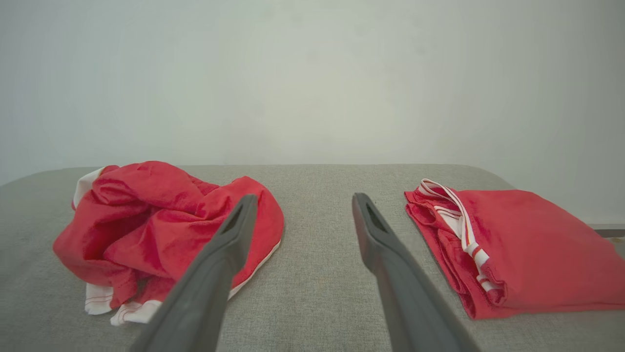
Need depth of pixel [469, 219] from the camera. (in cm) Pixel [469, 219] sits 26.7 centimetres from the camera.
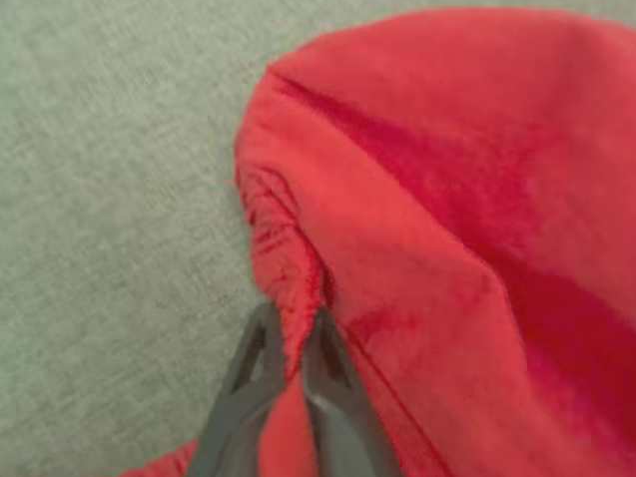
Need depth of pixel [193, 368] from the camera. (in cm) Pixel [193, 368] sits 8.9 centimetres from the camera.
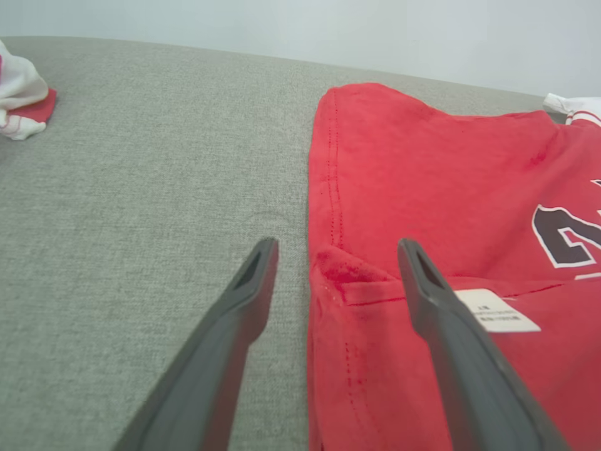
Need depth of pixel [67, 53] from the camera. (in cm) Pixel [67, 53] sits 27.8 centimetres from the camera.
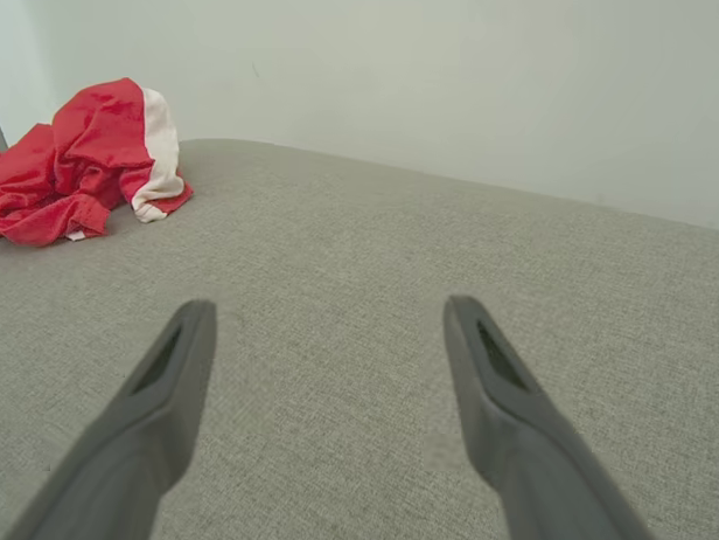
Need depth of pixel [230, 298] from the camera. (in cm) Pixel [230, 298] sits 32.5 centimetres from the camera.
